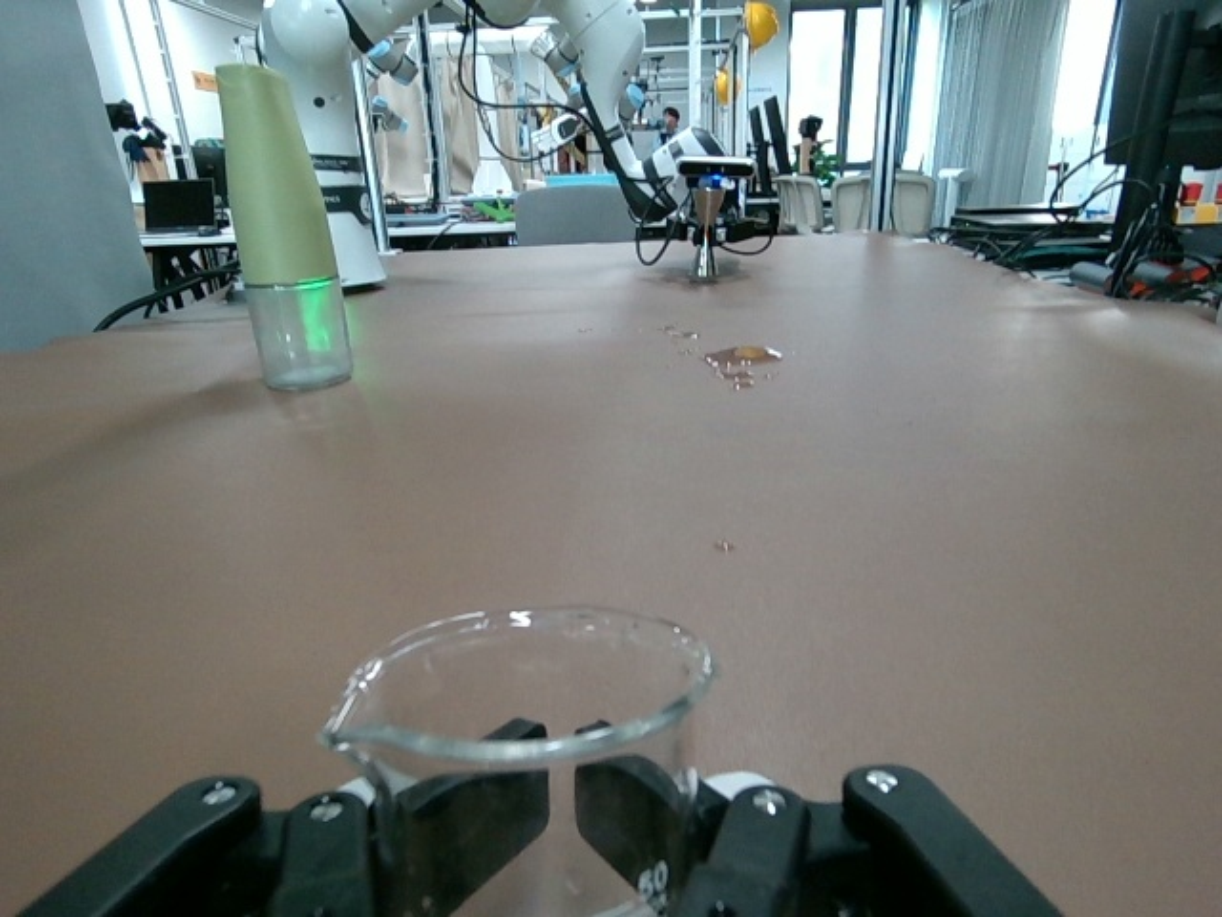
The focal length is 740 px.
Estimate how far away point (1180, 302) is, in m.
0.793
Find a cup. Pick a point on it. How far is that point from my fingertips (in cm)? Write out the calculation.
Where the fingertips would meet: at (566, 730), depth ~ 16.4 cm
Cup: at (569, 820), depth ~ 10.3 cm
Ahead = object depth - fingertip depth = 10.3 - 16.4 = -6.1 cm
Right of the fingertips ~ 0.4 cm
Down from the fingertips ~ -1.0 cm
Straight-line distance = sqrt(ahead**2 + right**2 + down**2) = sqrt((-6.1)**2 + 0.4**2 + (-1.0)**2) = 6.2 cm
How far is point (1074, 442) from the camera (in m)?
0.420
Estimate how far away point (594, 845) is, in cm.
10.5
